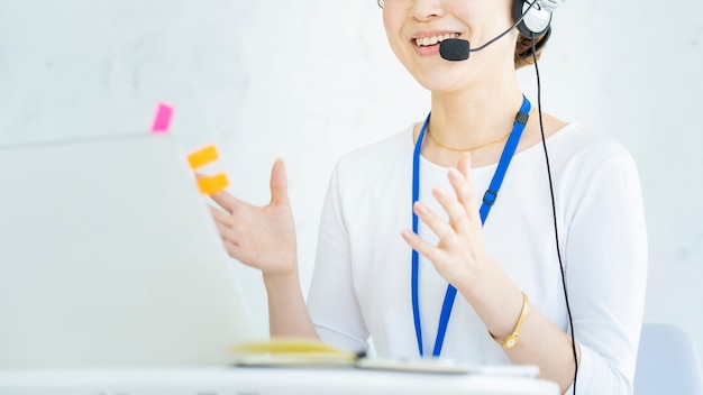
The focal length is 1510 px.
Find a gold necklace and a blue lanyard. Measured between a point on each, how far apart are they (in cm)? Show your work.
Gold necklace: pixel (468, 148), depth: about 206.7 cm
Blue lanyard: pixel (483, 217), depth: about 199.5 cm
Offset in the image plane: about 9.4 cm
Depth offset = 206.7 - 199.5 = 7.2 cm
Straight-line distance = sqrt(offset in the image plane^2 + depth offset^2) = sqrt(9.4^2 + 7.2^2) = 11.8 cm
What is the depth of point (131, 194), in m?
1.353
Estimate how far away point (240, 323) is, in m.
1.386
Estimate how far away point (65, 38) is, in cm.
274.6
